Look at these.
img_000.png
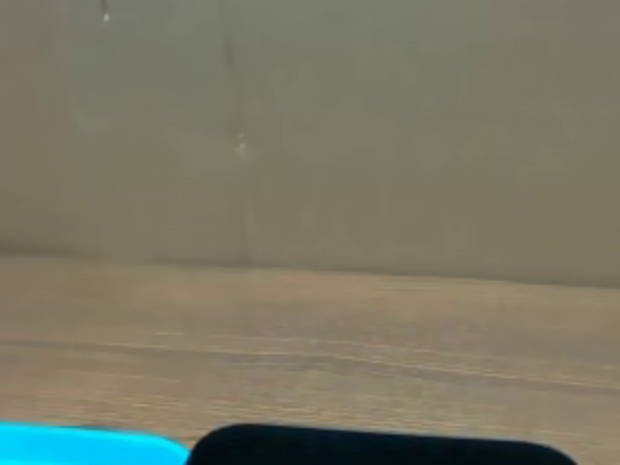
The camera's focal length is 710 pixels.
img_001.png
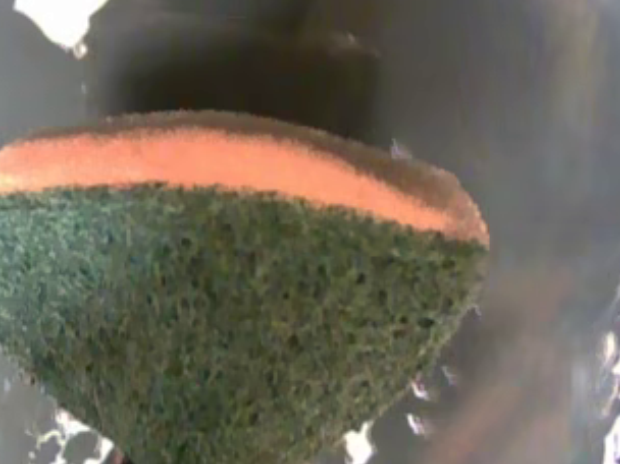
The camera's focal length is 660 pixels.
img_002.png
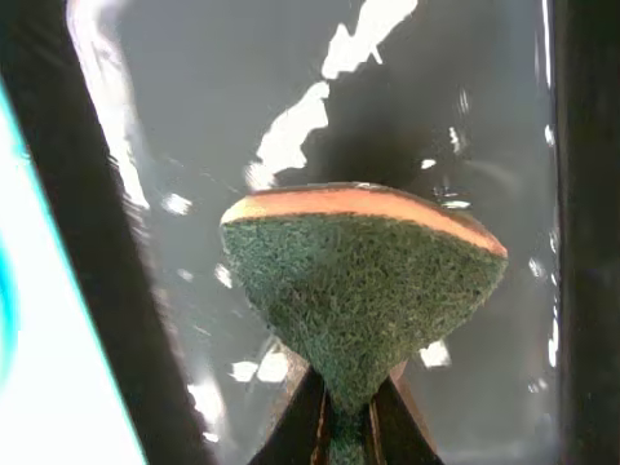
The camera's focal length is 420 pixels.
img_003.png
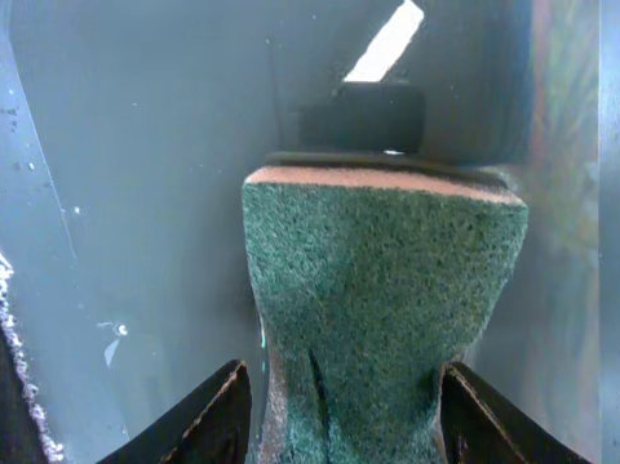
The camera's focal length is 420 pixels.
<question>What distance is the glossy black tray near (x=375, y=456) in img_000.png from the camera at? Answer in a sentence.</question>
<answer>The camera sees the glossy black tray near (x=375, y=456) in img_000.png at a depth of 34.9 cm.</answer>
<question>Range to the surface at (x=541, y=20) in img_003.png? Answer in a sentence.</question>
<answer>The camera's distance to the surface at (x=541, y=20) in img_003.png comes out to 8.7 cm.</answer>
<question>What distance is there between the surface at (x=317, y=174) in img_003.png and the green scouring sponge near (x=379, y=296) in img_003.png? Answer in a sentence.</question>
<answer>distance from the surface at (x=317, y=174) in img_003.png to the green scouring sponge near (x=379, y=296) in img_003.png is roughly 2.7 cm</answer>
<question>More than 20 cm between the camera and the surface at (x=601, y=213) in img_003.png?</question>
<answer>nope</answer>
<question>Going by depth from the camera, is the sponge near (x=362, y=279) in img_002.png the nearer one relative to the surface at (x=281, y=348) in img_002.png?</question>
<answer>yep</answer>
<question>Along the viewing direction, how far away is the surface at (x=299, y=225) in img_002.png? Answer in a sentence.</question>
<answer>Measured from the camera, the surface at (x=299, y=225) in img_002.png is 8.1 cm away.</answer>
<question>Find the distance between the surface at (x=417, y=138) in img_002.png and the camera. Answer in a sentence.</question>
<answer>The distance from the camera to the surface at (x=417, y=138) in img_002.png is 15.8 cm.</answer>
